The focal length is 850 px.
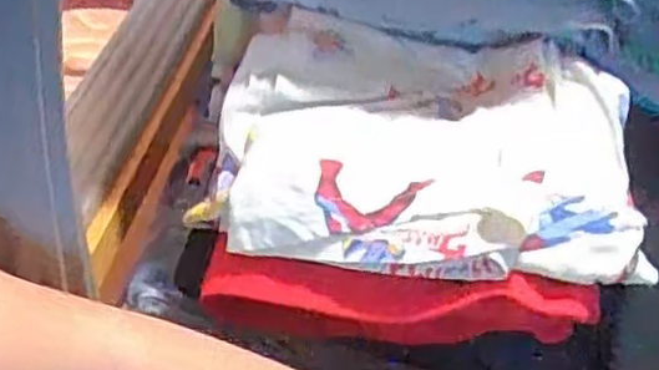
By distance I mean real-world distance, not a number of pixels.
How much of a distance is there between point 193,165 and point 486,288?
268 mm

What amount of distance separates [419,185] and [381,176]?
0.019 meters

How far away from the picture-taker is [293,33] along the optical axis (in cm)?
50.1

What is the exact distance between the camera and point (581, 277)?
1.340 feet

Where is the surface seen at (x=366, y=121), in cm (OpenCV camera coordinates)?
(2.0, -3.4, 46.2)

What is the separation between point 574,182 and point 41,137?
0.827 ft

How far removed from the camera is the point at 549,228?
412 mm

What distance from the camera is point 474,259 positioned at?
40.7 centimetres

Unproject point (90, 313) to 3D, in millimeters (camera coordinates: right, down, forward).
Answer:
(-91, 49, 321)

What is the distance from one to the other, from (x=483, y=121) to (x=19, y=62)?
0.251m

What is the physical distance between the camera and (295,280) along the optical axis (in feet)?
1.386

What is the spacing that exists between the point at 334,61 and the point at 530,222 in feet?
0.503

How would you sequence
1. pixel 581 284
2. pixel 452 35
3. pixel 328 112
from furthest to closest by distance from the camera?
1. pixel 452 35
2. pixel 328 112
3. pixel 581 284

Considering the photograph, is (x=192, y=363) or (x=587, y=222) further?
(x=587, y=222)

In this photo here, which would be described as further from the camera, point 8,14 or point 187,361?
point 187,361

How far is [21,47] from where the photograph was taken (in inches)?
11.08

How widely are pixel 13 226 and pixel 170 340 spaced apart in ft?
0.251

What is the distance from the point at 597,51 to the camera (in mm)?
526

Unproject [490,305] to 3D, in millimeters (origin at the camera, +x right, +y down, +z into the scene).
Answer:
(75, 57, 407)

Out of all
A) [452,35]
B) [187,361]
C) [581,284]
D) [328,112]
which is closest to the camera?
[187,361]

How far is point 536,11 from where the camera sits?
512 millimetres

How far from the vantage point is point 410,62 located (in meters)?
0.506

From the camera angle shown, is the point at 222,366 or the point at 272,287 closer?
the point at 222,366
